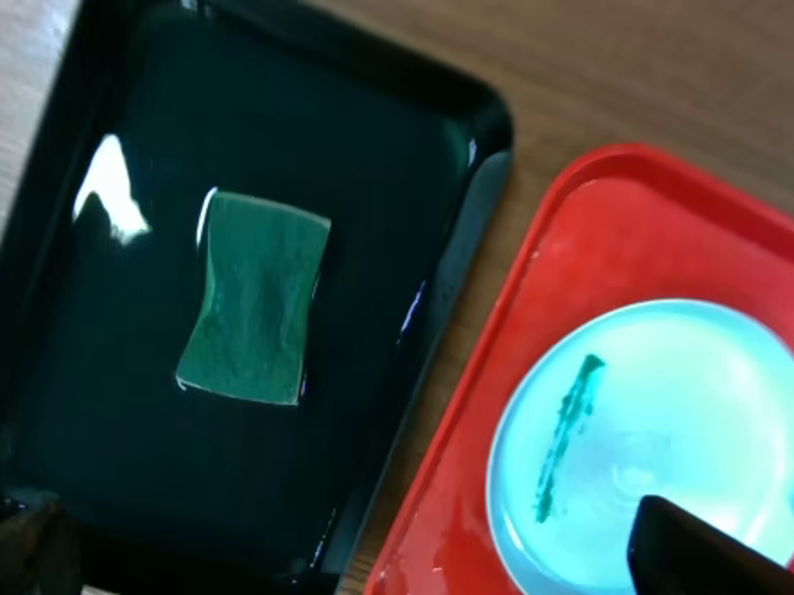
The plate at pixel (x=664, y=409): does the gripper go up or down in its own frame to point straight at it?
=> down
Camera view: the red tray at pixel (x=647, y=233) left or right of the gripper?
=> right
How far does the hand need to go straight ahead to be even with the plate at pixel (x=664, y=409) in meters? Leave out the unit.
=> 0.190
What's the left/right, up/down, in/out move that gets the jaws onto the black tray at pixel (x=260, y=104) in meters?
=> left 0.045, up 0.045, forward 0.221
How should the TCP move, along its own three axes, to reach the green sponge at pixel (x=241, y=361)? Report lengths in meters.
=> left 0.051, down 0.057, forward 0.156
